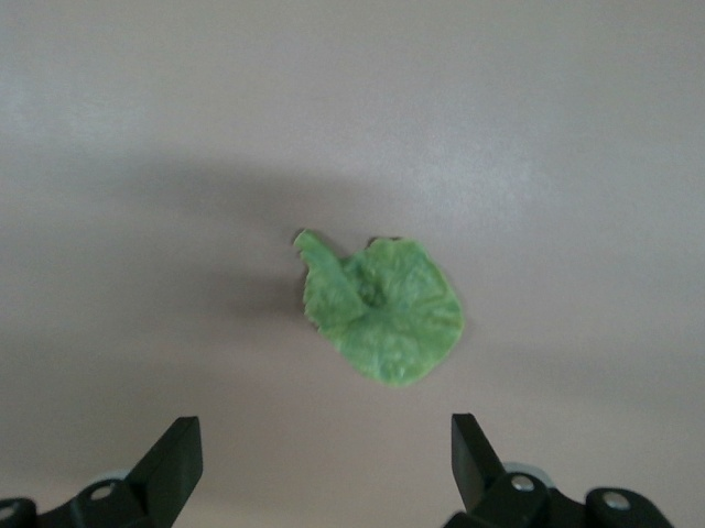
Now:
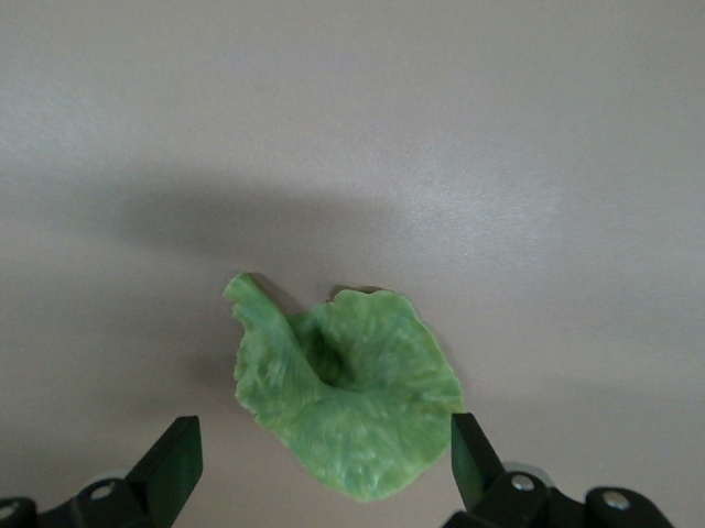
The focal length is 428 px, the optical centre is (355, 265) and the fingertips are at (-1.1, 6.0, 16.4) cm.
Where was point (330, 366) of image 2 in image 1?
[368, 293]
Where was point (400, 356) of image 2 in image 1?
[417, 285]
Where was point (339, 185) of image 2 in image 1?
[371, 166]
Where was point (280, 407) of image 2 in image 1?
[335, 320]
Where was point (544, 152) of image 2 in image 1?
[518, 137]
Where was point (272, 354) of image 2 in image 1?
[329, 284]
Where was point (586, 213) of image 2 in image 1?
[550, 180]
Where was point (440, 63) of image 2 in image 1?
[441, 72]
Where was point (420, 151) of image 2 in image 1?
[428, 139]
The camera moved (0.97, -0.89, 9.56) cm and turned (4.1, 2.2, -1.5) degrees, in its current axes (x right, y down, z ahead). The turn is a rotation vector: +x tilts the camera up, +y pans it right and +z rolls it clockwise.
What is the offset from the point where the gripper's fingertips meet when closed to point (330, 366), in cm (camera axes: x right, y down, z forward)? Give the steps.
Same point in image 1: (368, 293)
Lens distortion: small
With the camera's turn undone = (368, 293) rotated by (-4.1, -2.2, 1.5) degrees = (350, 324)
Disparity in y = 324 − 366 = -42 px
Pixels from centre = 324 − 265 = 59 px
Depth = (focal length × move down − pixels from centre × move ahead) ÷ disparity = (428 × (-0.89) − 59 × 9.56) ÷ (-42) = (-380.92 − 564.04) ÷ (-42) = -944.96 ÷ (-42) = 22.5 cm
Right of the camera = (x − centre x) × depth ÷ focal length = (330 − 355) × 22.5 ÷ 428 = -1.3 cm
Down from the camera = (y − centre y) × depth ÷ focal length = (366 − 265) × 22.5 ÷ 428 = 5.3 cm
From the fingertips = (right, down, depth) − fingertips = (-1.3, 5.3, 22.5) − (-1.1, 6.0, 16.4) = (-0.2, -0.7, 6.1) cm
Between the fingers? no
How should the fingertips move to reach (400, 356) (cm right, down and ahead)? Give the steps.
Same point in image 1: (417, 285)
Lens distortion: small
With the camera's turn undone = (417, 285) rotated by (-4.1, -2.2, 1.5) degrees = (400, 317)
Disparity in y = 317 − 356 = -39 px
Pixels from centre = 317 − 265 = 52 px
Depth = (focal length × move down − pixels from centre × move ahead) ÷ disparity = (428 × (-0.89) − 52 × 9.56) ÷ (-39) = (-380.92 − 497.12) ÷ (-39) = -878.04 ÷ (-39) = 22.5 cm
Right of the camera = (x − centre x) × depth ÷ focal length = (400 − 355) × 22.5 ÷ 428 = 2.4 cm
Down from the camera = (y − centre y) × depth ÷ focal length = (356 − 265) × 22.5 ÷ 428 = 4.8 cm
From the fingertips = (right, down, depth) − fingertips = (2.4, 4.8, 22.5) − (-1.1, 6.0, 16.4) = (3.5, -1.2, 6.1) cm
Between the fingers? no
